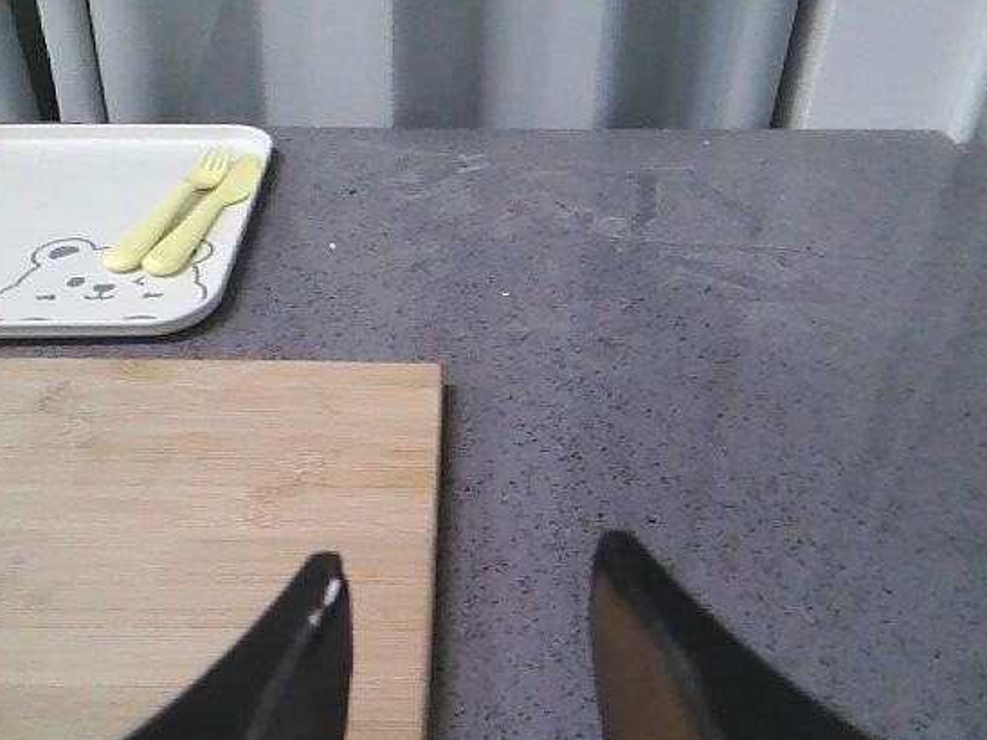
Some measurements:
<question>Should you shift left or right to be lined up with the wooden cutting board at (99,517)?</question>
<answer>left</answer>
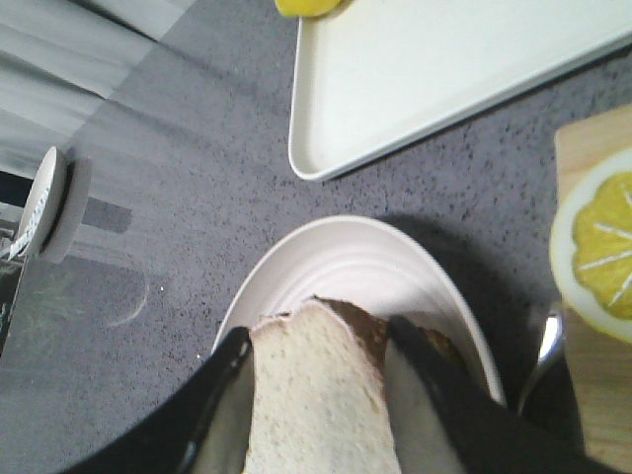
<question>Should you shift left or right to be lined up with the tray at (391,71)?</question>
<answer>right</answer>
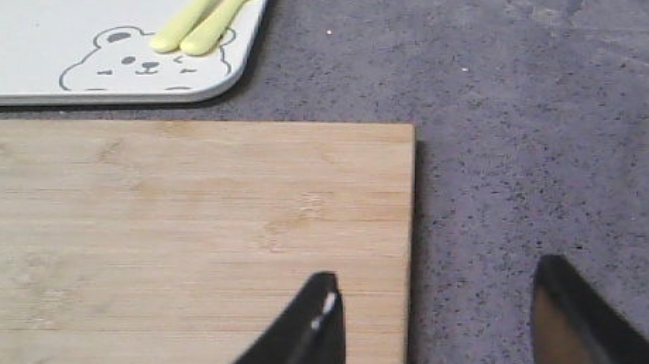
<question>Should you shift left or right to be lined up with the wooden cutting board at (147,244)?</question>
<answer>left</answer>
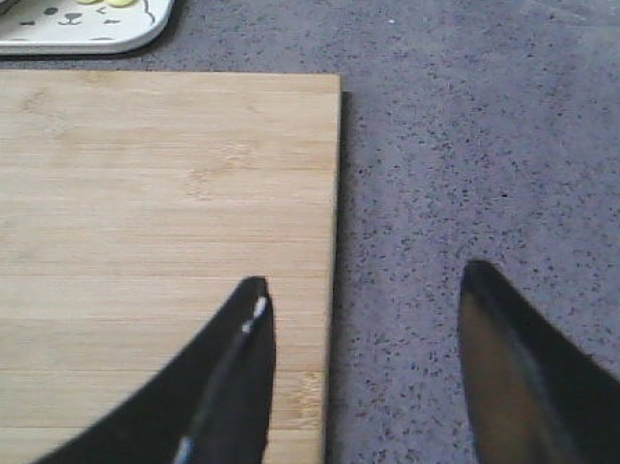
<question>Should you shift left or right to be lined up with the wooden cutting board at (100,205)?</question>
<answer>left</answer>
